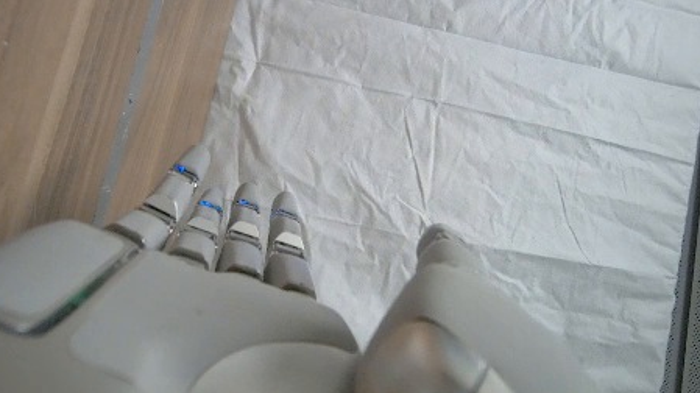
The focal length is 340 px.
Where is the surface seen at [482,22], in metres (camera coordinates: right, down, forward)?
(0.214, -0.269, 0.611)

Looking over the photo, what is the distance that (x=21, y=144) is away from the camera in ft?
0.442

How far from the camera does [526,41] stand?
0.630m

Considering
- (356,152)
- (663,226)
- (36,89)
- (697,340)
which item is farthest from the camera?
(697,340)

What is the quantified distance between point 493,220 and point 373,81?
280 millimetres

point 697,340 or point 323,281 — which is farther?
point 697,340

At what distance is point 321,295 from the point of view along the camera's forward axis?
505 mm

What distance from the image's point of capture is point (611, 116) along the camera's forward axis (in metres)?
0.666

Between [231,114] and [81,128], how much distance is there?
323 mm

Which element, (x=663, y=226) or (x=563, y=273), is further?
(x=663, y=226)

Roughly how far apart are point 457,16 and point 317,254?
1.411 ft

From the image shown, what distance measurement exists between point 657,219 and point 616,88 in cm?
21.9

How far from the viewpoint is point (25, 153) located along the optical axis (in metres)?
0.139

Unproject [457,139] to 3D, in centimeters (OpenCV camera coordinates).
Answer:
(16.7, -8.6, 58.9)

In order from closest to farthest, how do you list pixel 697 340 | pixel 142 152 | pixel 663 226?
1. pixel 142 152
2. pixel 663 226
3. pixel 697 340

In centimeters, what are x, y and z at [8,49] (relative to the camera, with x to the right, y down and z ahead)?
(-13.5, -5.4, 11.6)

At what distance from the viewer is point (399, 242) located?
1.792 feet

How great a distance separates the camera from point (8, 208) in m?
0.135

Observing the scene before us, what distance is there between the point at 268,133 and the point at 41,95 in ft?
1.202

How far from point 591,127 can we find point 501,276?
0.942ft

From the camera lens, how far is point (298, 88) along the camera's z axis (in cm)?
52.5

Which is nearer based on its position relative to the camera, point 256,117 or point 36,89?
point 36,89

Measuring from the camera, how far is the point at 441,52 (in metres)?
0.591
